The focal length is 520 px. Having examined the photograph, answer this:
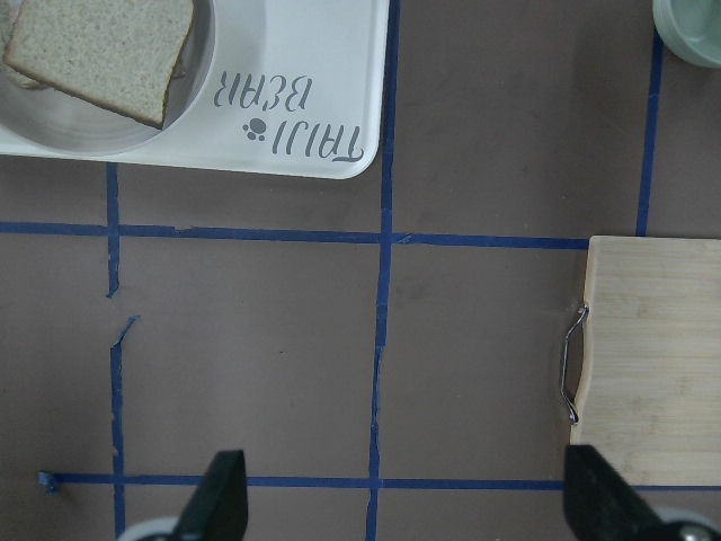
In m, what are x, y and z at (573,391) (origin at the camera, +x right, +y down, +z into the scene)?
(0.202, 0.116, 0.501)

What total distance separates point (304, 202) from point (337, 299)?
9.3 cm

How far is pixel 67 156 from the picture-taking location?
44.8 centimetres

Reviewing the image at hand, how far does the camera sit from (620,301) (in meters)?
0.476

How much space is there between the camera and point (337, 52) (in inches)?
17.88

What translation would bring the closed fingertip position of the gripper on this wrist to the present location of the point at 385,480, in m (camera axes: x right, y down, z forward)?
(0.011, 0.146, 0.349)

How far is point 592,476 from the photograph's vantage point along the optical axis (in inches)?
5.02

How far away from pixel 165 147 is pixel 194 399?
23.1cm

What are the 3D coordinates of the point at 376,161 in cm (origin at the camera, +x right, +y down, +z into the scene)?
(1.3, -9.7, 47.0)

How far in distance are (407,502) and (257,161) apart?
35.4 cm

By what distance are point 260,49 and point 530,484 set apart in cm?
47.7

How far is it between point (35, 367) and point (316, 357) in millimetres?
257

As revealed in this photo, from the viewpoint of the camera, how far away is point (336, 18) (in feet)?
1.476

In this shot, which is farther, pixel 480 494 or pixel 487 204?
pixel 480 494

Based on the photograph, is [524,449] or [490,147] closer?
[490,147]

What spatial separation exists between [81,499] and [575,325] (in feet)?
1.629

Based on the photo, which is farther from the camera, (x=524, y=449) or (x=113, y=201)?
(x=524, y=449)

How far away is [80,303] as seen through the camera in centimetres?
47.2

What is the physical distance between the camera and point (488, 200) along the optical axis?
47.7 centimetres

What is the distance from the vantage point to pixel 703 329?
1.568ft

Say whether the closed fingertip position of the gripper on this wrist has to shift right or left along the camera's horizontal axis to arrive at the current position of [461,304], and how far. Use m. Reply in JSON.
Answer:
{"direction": "right", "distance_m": 0.080}

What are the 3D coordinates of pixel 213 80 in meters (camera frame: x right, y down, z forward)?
(-0.130, -0.165, 0.454)

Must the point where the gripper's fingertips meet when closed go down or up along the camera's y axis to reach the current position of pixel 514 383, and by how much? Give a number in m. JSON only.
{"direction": "down", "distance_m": 0.050}

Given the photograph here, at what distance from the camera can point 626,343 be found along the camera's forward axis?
1.579 ft

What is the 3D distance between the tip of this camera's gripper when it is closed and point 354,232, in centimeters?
33.0
